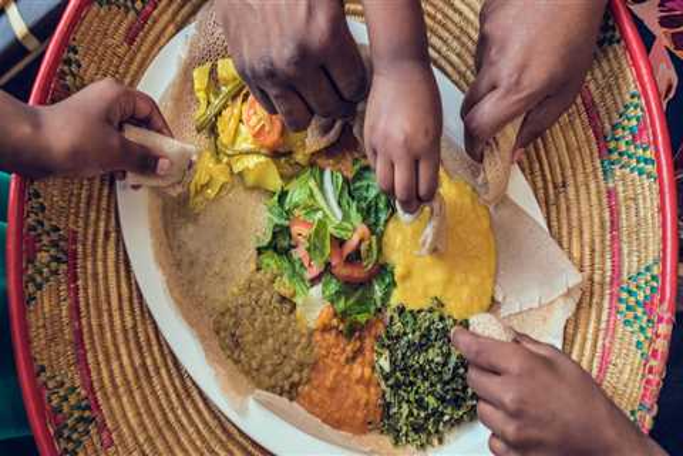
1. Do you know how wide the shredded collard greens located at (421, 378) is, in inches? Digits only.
3.1
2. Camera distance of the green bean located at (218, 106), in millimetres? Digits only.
1167
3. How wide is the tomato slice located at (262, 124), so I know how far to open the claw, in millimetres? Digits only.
32
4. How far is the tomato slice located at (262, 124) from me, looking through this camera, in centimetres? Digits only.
113.9
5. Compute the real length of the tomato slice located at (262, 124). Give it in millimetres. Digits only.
52
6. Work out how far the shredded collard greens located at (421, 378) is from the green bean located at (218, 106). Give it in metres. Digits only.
0.323
